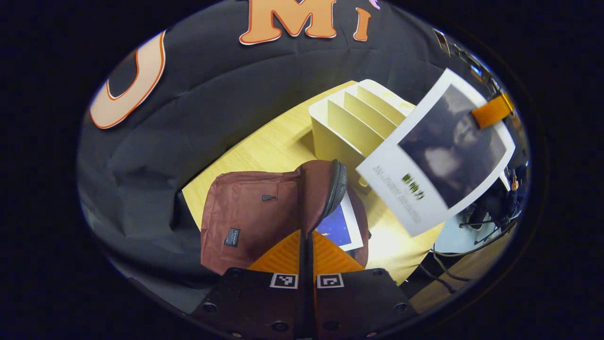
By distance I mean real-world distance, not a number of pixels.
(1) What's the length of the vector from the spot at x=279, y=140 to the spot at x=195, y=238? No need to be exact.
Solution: Around 512 mm, point to point.
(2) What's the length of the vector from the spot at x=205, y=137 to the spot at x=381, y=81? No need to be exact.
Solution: Around 1300 mm, point to point.
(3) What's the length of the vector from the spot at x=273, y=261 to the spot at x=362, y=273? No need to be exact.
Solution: Around 60 mm, point to point.
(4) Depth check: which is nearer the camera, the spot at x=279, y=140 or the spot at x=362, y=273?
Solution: Going with the spot at x=362, y=273.
